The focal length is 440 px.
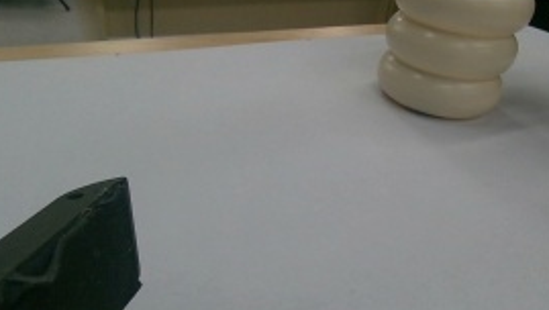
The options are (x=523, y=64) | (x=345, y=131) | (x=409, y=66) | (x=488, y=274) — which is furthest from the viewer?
(x=523, y=64)

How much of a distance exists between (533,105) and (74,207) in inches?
15.95

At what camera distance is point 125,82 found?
350 mm

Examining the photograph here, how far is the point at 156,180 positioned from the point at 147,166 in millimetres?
15

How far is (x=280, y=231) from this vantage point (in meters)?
0.213

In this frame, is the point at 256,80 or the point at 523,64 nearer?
the point at 256,80

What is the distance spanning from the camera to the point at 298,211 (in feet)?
0.750

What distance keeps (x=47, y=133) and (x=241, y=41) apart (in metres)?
0.264

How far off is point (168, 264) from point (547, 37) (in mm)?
610

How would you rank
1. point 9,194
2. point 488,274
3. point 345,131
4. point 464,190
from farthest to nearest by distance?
1. point 345,131
2. point 464,190
3. point 9,194
4. point 488,274

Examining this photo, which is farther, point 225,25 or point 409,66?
point 225,25

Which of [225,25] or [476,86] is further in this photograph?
[225,25]

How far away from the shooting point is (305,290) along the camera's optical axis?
0.183m

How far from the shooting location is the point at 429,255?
0.205m

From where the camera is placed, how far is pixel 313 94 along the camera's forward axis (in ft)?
1.172

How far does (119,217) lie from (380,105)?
0.972ft

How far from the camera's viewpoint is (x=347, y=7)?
174.7cm

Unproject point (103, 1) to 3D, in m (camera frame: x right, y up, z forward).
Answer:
(-0.534, 0.481, 1.455)

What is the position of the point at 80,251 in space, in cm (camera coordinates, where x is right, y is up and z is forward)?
(-3.1, -1.5, 7.1)

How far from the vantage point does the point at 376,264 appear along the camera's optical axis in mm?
199

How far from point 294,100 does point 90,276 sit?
28.2cm

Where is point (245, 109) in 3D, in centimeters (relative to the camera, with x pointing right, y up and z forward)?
(-2.0, 3.3, 32.6)

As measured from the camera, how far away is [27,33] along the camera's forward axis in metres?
2.494
